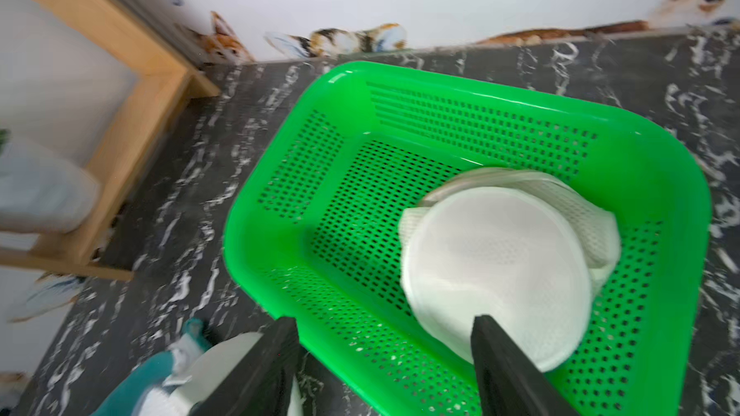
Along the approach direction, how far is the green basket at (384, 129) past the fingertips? 322 mm
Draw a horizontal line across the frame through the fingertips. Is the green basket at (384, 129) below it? no
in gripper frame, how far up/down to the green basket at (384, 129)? 41 mm down
